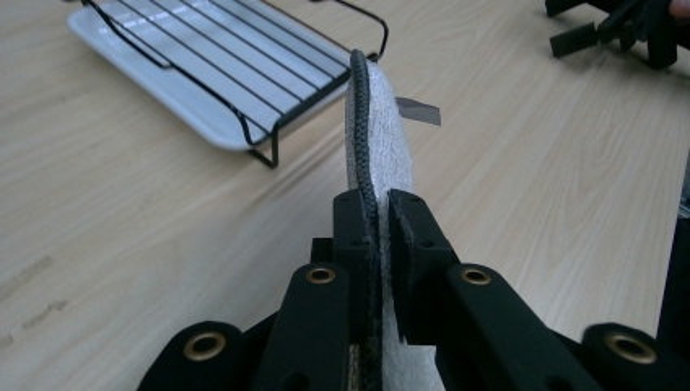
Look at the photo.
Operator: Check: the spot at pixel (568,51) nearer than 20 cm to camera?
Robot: No
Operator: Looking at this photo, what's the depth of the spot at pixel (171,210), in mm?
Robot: ~211 mm
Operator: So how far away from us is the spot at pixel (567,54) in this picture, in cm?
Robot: ~38.2 cm
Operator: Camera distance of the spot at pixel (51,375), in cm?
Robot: ~15.7 cm
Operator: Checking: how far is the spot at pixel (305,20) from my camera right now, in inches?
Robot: ~13.8 in
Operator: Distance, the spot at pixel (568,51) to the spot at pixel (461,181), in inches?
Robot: ~9.5 in
